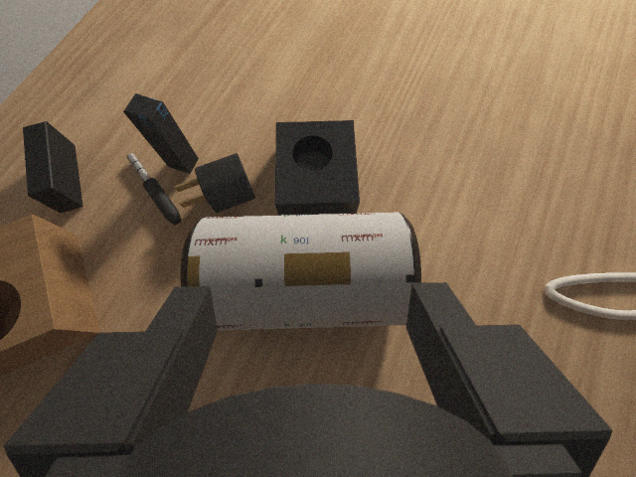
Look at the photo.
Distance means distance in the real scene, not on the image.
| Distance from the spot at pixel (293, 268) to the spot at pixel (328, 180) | 3.2 in |
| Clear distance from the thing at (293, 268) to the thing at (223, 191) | 0.7 in |
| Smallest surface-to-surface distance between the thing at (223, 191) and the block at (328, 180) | 0.7 in |
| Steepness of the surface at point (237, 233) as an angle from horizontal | 25° |
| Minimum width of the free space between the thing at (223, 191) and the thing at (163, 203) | 0.3 in |
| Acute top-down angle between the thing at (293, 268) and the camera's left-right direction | 2° |
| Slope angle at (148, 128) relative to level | 90° |
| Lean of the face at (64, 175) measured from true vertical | 0° |
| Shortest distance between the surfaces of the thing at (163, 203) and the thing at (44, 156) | 1.5 in |
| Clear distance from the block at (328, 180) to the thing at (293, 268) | 0.6 in |
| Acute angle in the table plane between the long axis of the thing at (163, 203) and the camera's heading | 38° |
